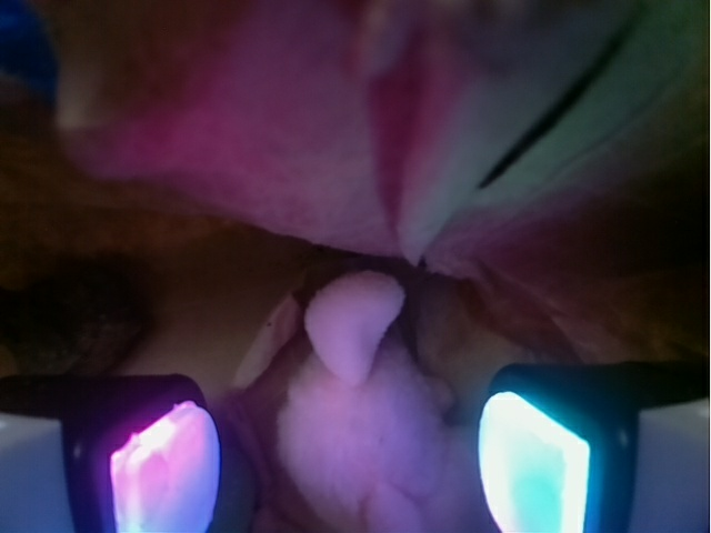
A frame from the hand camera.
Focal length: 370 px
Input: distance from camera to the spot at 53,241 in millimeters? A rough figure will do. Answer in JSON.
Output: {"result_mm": 103}
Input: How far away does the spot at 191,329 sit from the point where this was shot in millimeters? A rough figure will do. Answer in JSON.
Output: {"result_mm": 112}
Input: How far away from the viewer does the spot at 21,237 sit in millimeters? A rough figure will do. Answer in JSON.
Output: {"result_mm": 99}
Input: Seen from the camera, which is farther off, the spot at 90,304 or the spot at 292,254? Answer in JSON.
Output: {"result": "spot at 292,254"}
